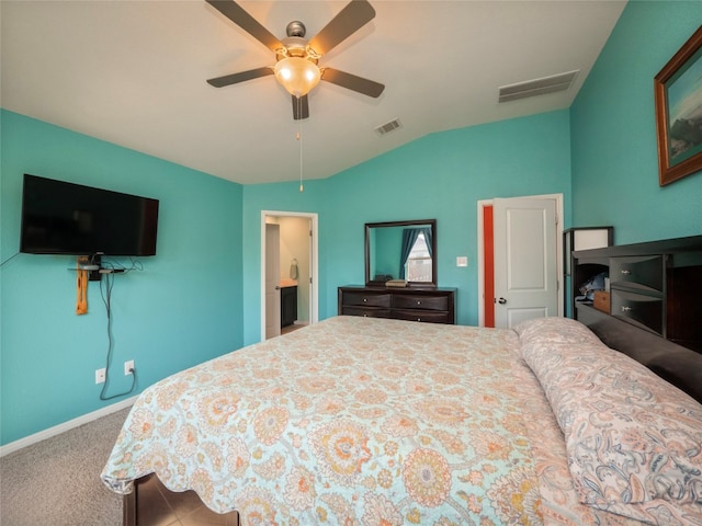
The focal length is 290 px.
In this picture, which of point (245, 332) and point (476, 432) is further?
point (245, 332)

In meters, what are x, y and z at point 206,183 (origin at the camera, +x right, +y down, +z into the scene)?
(-1.70, -0.94, 3.38)

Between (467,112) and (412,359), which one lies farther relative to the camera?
(467,112)

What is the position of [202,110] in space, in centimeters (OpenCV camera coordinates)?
(-118, -122, 229)

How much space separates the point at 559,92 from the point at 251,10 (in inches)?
109

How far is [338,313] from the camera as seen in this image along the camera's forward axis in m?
3.90

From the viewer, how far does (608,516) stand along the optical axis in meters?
0.60

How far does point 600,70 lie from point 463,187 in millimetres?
1496

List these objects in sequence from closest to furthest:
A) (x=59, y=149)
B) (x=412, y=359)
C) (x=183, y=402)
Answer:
1. (x=183, y=402)
2. (x=412, y=359)
3. (x=59, y=149)

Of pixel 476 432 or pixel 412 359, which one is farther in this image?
pixel 412 359

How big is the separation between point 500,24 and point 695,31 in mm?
1014

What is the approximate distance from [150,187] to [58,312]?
50.9 inches

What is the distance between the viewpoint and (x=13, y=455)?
6.29ft

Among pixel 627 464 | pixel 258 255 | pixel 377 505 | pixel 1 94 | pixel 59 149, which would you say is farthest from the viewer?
pixel 258 255

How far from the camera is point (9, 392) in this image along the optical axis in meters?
1.96

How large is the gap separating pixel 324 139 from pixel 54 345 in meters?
2.93

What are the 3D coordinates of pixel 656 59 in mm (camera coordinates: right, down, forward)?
(1566, -1043, 1473)

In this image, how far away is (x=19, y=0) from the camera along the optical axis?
1350 mm

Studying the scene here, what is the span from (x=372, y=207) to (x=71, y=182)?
304 cm

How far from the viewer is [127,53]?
1.69 meters

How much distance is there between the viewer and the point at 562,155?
306cm

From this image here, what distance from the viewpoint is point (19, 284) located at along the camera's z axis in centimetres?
199

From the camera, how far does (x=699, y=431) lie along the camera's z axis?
0.61 metres
